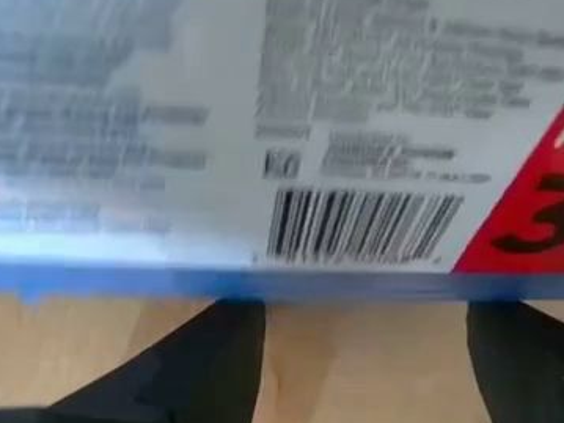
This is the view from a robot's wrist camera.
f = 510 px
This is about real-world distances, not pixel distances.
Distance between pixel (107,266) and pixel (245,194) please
2.5 cm
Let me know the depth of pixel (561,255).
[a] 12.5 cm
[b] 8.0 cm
b
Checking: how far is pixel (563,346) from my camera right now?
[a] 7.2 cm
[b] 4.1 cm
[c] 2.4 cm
a
